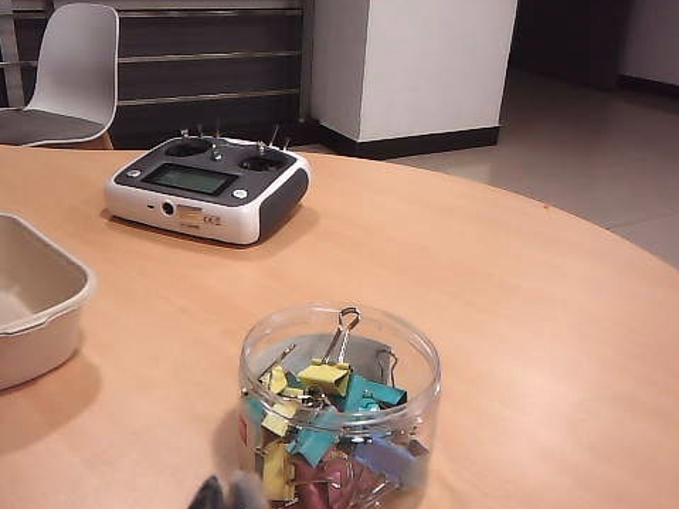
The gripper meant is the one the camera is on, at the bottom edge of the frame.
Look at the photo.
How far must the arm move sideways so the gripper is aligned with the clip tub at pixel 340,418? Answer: right by 3.2 cm
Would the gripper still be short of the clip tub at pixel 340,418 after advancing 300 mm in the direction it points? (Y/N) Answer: N
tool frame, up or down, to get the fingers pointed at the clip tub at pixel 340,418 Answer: down
